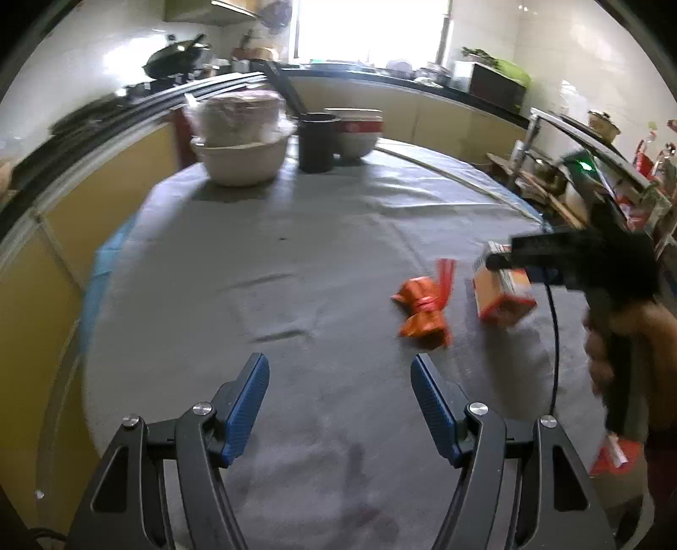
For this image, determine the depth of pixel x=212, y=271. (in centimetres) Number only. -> 26.9
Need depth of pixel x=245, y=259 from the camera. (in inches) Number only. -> 11.2
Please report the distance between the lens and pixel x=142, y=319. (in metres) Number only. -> 0.216
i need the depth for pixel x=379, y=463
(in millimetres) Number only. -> 163
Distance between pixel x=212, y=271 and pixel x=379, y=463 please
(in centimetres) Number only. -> 25.3
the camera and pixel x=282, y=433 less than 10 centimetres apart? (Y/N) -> N.
